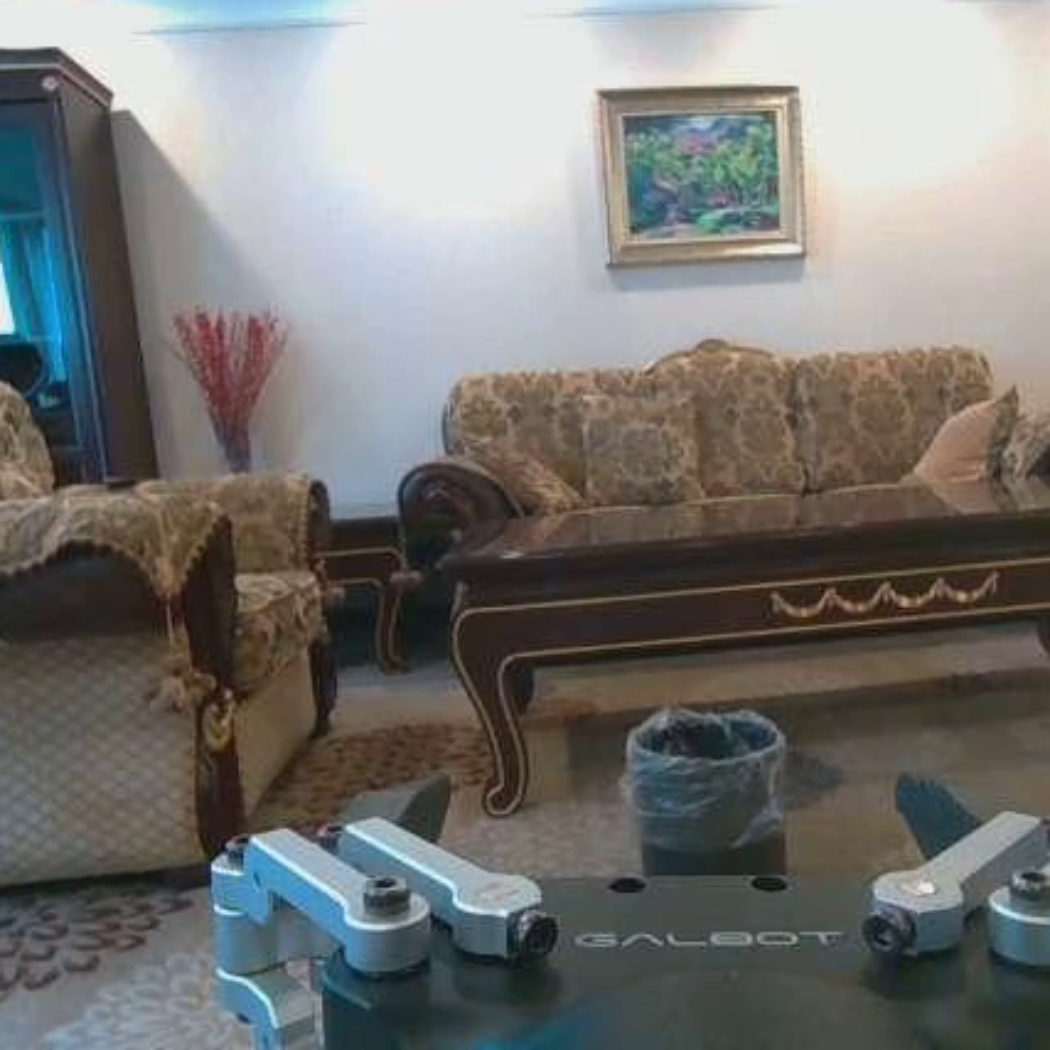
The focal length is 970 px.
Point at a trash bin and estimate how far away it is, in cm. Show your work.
Location: (702, 785)
Endpoints: (625, 791), (778, 791)
Span in pixels = 778 - 625 = 153 px
Physical span ≈ 21.7 cm
Depth = focal length · physical span / span in pixels = 970 · 21.7 / 153 = 137.6 cm
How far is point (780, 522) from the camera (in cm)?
195.5
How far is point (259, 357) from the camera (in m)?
3.659
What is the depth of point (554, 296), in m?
3.822
